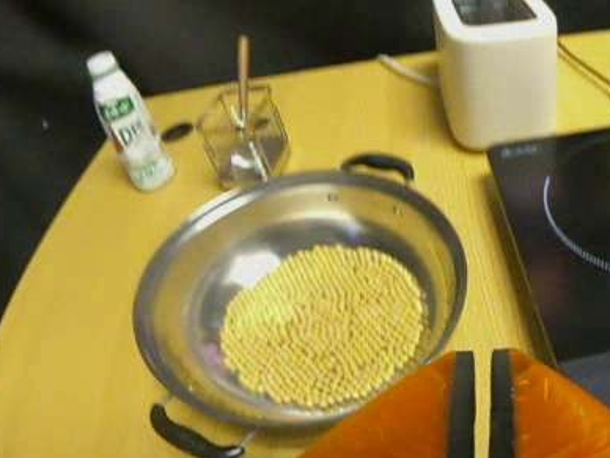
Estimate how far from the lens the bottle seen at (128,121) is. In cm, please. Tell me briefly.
Seen from the camera, the bottle seen at (128,121) lies at a depth of 62.5 cm.
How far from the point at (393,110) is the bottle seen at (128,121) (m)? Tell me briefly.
The distance from the bottle seen at (128,121) to the point at (393,110) is 0.370 m.
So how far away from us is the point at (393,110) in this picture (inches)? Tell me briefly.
In camera coordinates, the point at (393,110) has a depth of 26.8 in.
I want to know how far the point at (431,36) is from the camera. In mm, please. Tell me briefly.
In this image, the depth of the point at (431,36) is roughly 864 mm.
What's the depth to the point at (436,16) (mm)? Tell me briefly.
In camera coordinates, the point at (436,16) has a depth of 527 mm.
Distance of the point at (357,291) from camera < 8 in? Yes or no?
no
